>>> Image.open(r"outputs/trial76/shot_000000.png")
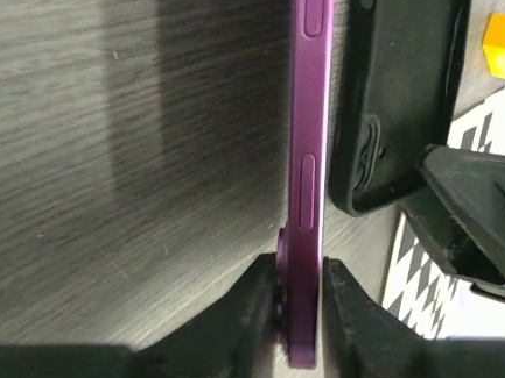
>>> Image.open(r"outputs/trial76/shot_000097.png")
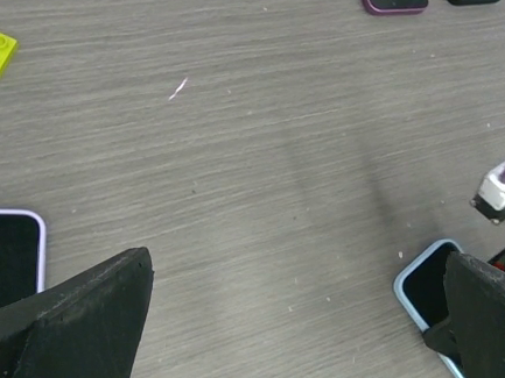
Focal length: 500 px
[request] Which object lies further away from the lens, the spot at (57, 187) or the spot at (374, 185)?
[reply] spot at (374, 185)
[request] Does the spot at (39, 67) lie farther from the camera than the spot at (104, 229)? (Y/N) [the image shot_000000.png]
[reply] N
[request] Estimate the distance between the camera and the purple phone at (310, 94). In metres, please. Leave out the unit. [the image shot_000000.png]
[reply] 0.108
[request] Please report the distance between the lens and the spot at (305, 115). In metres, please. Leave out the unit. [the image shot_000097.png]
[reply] 0.448
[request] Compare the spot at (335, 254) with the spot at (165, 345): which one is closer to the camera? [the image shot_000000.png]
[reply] spot at (165, 345)
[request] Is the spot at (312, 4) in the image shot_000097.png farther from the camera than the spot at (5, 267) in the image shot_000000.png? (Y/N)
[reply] Y
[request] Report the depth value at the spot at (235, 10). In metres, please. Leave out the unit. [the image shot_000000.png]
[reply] 0.128
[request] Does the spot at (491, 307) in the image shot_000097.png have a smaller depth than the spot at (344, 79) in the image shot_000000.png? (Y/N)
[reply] Y
